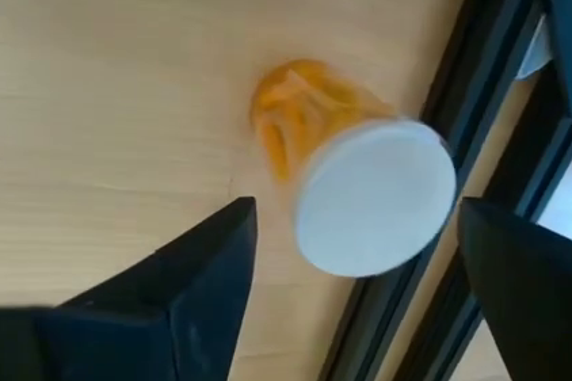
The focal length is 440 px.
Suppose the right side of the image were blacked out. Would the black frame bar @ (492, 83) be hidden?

yes

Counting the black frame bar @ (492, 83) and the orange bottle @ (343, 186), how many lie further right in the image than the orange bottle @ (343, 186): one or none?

one

